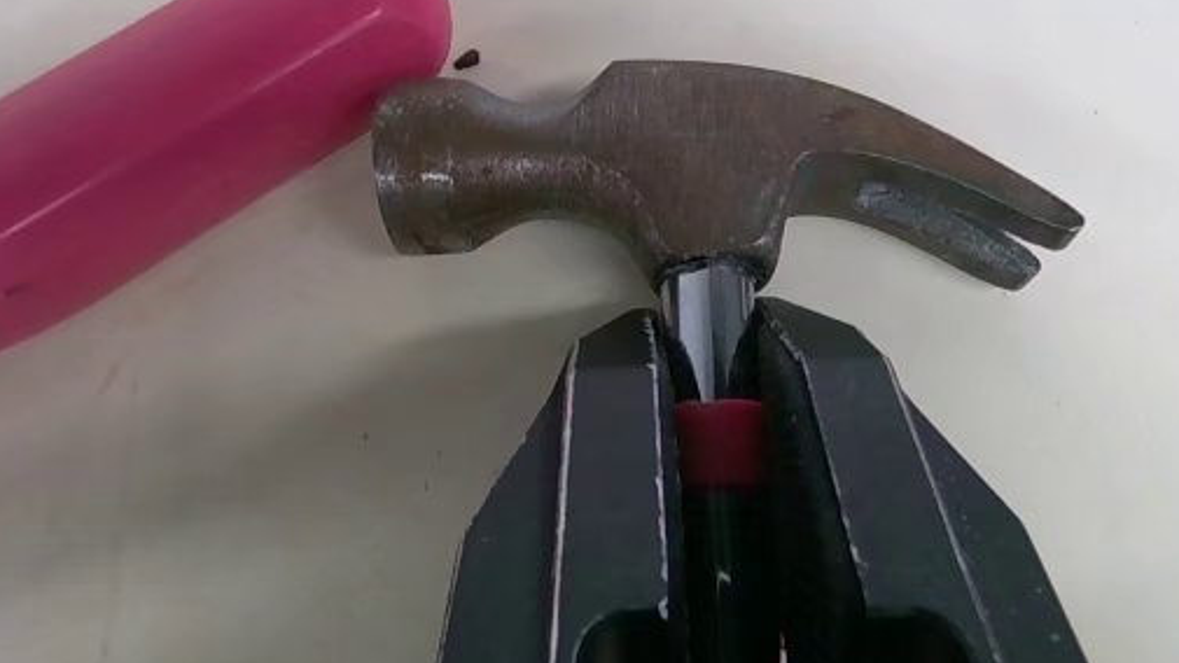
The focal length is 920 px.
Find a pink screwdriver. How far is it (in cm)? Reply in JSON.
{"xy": [89, 171], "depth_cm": 9.5}
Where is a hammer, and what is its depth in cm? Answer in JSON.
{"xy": [682, 155], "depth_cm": 9.9}
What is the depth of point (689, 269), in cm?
9.5
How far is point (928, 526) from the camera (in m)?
0.063
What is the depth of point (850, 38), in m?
0.119
